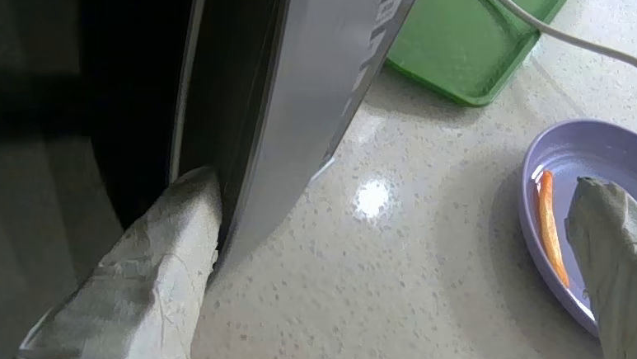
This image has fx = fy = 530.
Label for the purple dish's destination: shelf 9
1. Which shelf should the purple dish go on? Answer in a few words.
Shelf 9
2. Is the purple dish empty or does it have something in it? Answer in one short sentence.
The purple dish has a long orange item in it.
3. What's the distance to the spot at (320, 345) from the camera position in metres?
0.237 meters
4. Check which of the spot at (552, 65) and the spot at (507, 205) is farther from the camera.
the spot at (552, 65)
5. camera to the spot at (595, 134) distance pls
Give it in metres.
0.394 meters
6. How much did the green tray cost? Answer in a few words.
Can't tell from the photo.
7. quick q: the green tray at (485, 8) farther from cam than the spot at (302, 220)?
yes
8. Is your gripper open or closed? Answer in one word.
Open
